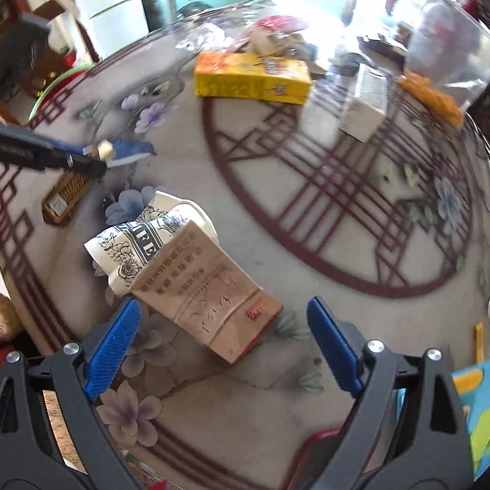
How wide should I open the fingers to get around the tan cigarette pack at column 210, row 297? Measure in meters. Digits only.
0.053
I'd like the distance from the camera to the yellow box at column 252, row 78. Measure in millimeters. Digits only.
209
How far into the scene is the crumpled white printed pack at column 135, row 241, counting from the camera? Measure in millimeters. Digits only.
143
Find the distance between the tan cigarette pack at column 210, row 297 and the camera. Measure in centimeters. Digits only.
14.2
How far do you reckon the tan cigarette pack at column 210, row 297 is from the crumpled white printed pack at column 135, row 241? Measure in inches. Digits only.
2.4
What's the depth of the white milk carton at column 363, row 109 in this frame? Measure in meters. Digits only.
0.182
